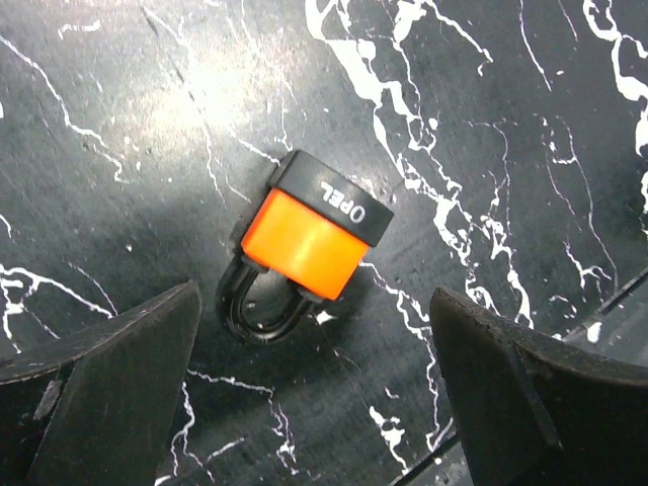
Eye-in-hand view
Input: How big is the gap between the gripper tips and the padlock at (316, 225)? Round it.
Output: 3 centimetres
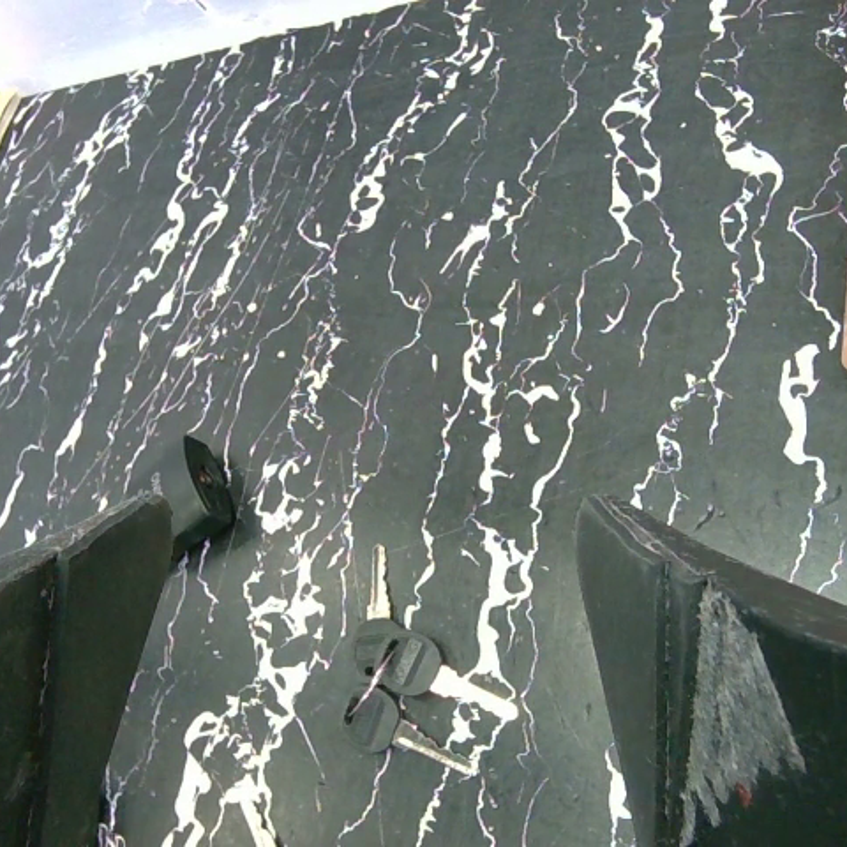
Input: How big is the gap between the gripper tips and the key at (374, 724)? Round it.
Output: 18 centimetres
